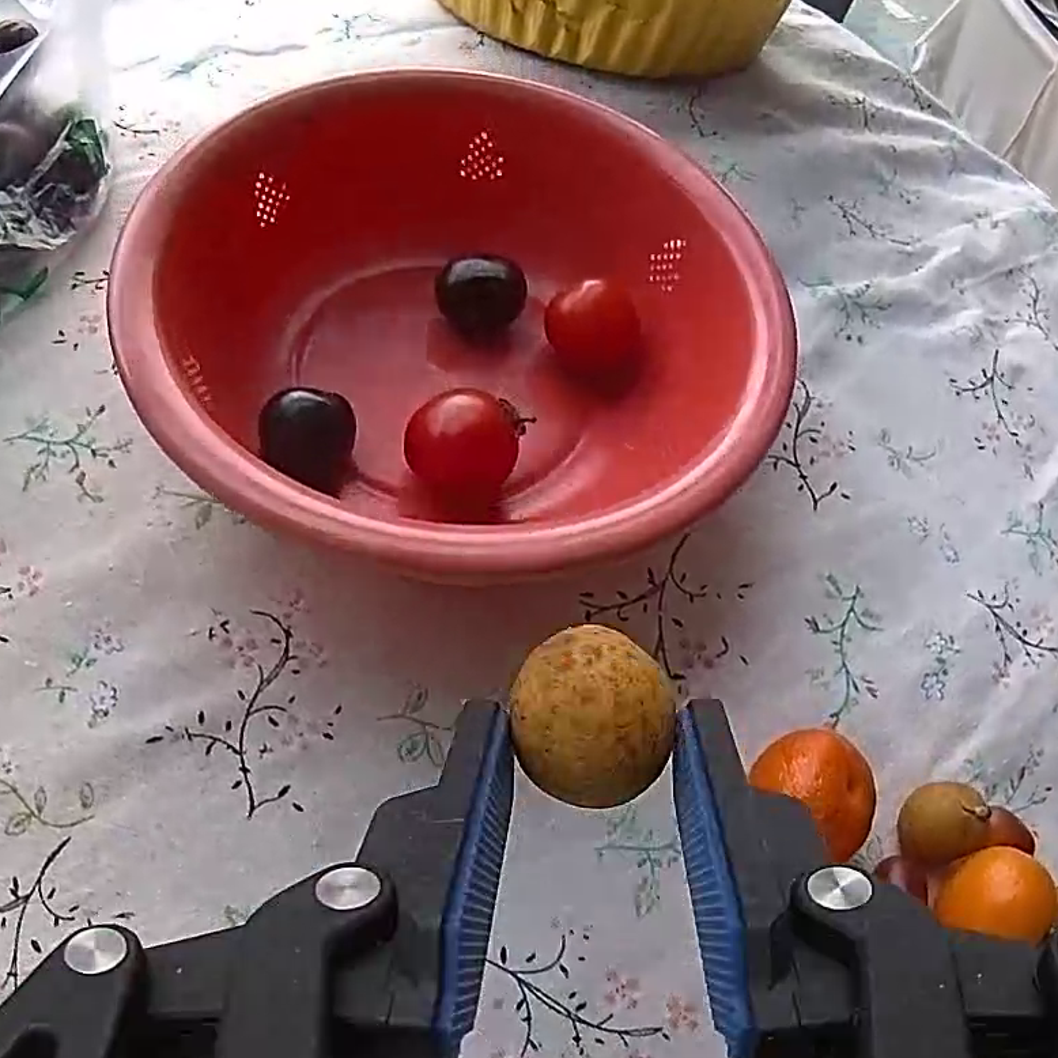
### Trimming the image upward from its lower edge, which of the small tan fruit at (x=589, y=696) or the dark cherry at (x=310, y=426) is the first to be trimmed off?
The small tan fruit.

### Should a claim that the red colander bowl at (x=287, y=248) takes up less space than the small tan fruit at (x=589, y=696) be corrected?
Yes.

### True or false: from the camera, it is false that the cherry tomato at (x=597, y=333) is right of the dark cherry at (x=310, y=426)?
False.

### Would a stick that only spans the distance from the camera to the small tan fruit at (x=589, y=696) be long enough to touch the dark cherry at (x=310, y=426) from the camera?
No.

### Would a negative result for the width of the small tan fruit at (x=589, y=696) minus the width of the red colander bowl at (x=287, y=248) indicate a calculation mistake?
No.

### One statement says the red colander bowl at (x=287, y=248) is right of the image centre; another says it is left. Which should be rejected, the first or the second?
The first.

